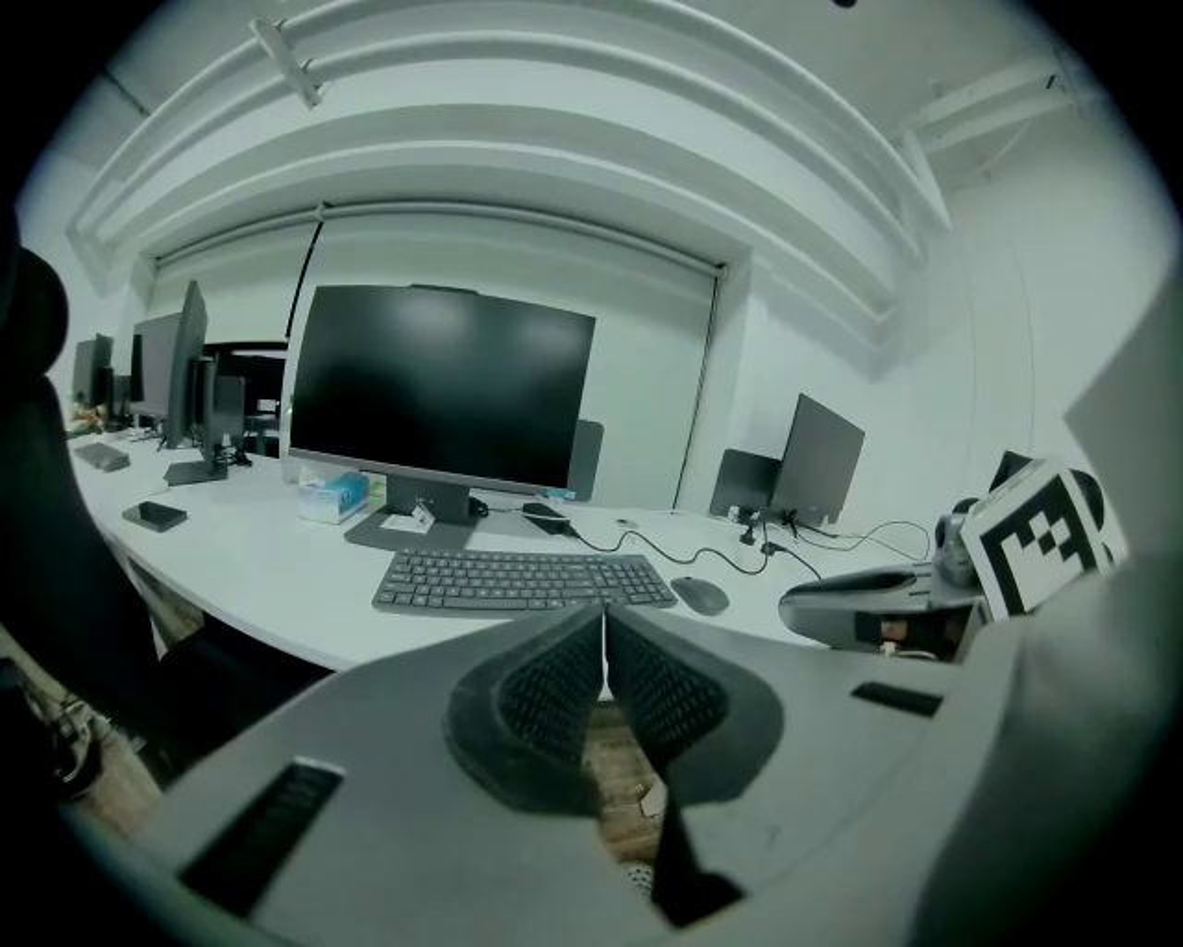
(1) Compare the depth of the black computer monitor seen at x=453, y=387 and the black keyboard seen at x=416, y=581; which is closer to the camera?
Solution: the black keyboard
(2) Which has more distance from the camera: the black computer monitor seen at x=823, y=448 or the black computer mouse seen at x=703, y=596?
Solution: the black computer monitor
